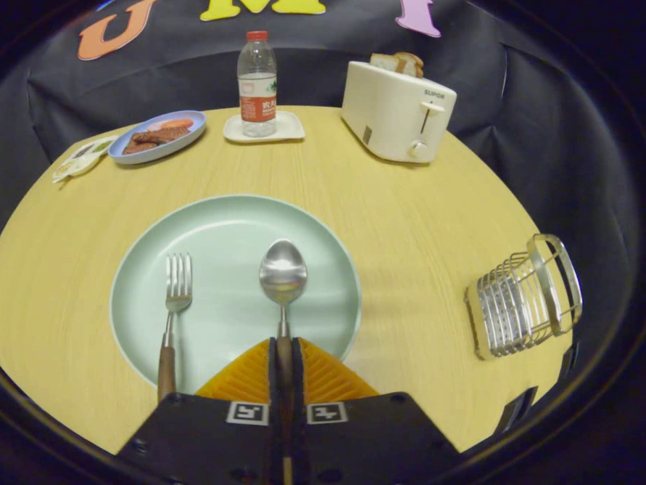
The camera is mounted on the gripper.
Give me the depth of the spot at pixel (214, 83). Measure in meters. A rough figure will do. 0.45 meters, roughly.
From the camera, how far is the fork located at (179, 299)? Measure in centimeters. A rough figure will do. The fork located at (179, 299) sits about 16 centimeters away.
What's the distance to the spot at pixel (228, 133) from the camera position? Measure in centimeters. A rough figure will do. 34 centimeters, roughly.
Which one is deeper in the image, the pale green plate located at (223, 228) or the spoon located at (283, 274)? The pale green plate is further.
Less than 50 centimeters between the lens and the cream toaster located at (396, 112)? Yes
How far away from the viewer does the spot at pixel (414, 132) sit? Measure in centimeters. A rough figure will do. Depth: 28 centimeters.
